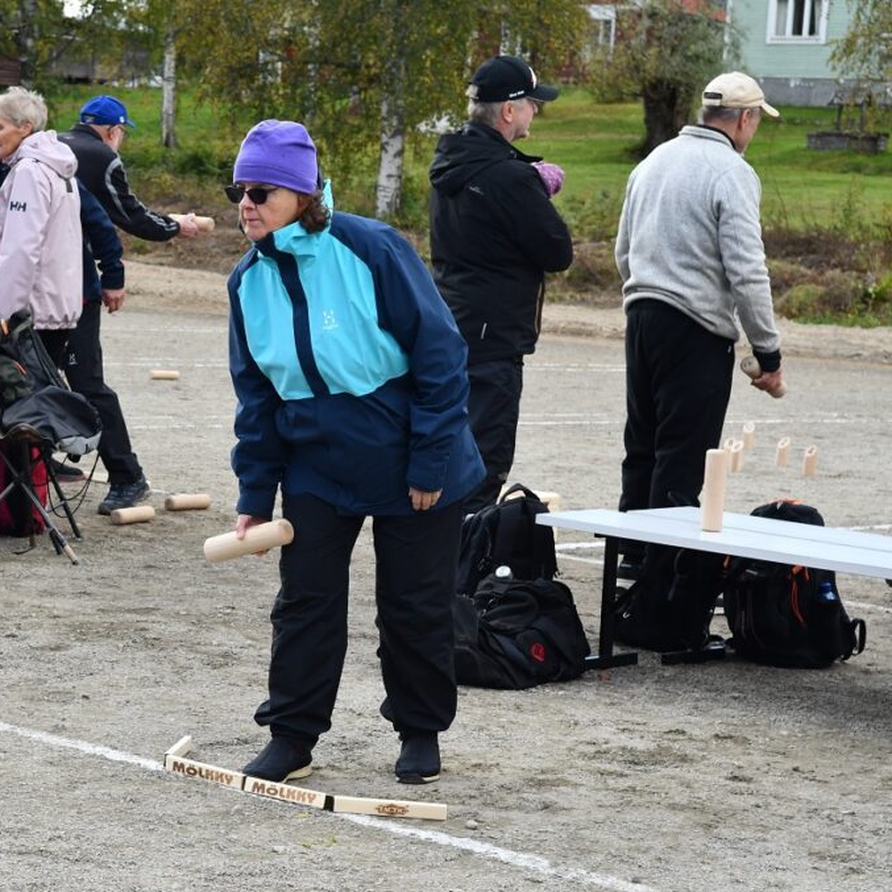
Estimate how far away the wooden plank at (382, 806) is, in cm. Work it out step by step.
Opposite edges: (332, 803), (448, 813)
Physical span ≈ 31.0 cm
Apparent span = √((448 - 332)² + (813 - 803)²) = 116 px
Focal length ≈ 3750 px
Depth = focal length · physical span / apparent span = 3750 · 31.0 / 116 = 1002.2 cm
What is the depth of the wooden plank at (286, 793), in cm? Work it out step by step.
Opposite edges: (243, 783), (332, 803)
Physical span ≈ 24.6 cm
Apparent span = √((332 - 243)² + (803 - 783)²) = 91 px
Depth = focal length · physical span / apparent span = 3750 · 24.6 / 91 = 1013.7 cm
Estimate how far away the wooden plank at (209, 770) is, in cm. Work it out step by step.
Opposite edges: (163, 760), (244, 783)
Physical span ≈ 23.4 cm
Apparent span = √((244 - 163)² + (783 - 760)²) = 84 px
Depth = focal length · physical span / apparent span = 3750 · 23.4 / 84 = 1044.6 cm
